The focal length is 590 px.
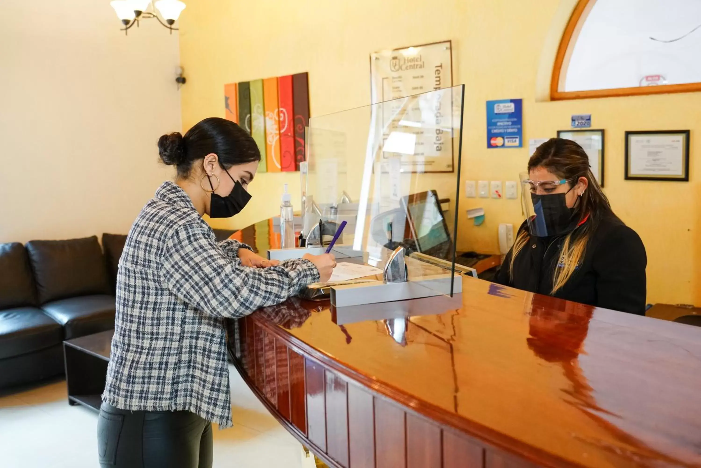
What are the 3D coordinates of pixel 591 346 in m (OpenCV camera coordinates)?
(0.53, 0.25, 1.29)

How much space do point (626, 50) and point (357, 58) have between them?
192cm

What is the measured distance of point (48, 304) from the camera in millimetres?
4602

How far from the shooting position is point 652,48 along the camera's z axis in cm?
324

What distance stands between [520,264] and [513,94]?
5.47 feet

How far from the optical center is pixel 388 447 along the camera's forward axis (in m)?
1.10

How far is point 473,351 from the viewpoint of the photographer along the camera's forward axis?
126 centimetres

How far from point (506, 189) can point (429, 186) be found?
7.19 feet

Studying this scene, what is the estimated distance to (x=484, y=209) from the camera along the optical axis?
153 inches

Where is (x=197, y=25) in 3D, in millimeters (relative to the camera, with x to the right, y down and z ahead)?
(-1474, -2000, 5645)

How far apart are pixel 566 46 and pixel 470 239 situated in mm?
1346

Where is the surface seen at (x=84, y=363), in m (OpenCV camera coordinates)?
(-1.71, 0.83, 3.77)

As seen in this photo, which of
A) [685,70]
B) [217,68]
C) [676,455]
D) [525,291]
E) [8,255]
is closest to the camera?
[676,455]

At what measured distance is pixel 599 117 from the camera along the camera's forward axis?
11.0 feet

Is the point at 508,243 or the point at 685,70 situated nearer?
the point at 685,70

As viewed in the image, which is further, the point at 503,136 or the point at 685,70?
the point at 503,136

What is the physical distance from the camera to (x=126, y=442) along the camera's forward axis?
5.30 feet

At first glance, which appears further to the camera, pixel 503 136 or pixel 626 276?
pixel 503 136

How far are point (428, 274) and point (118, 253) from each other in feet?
13.5

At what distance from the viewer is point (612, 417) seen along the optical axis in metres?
0.93

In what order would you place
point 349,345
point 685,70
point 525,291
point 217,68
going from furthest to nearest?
point 217,68 → point 685,70 → point 525,291 → point 349,345

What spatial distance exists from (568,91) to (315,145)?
73.5 inches

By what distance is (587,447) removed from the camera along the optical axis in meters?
0.84
